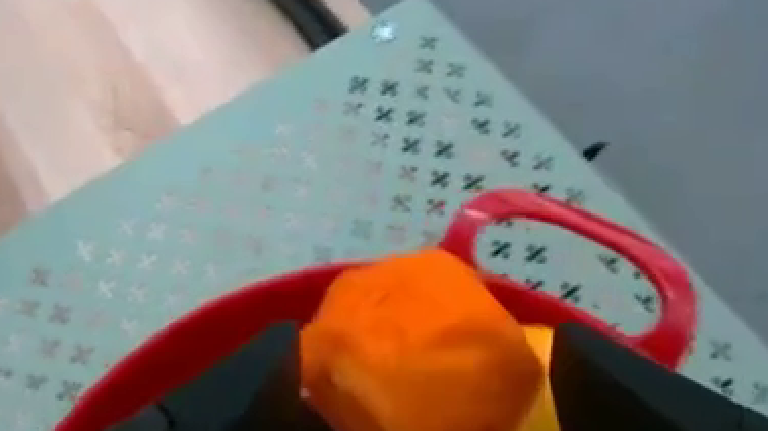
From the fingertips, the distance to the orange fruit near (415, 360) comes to 8 mm.
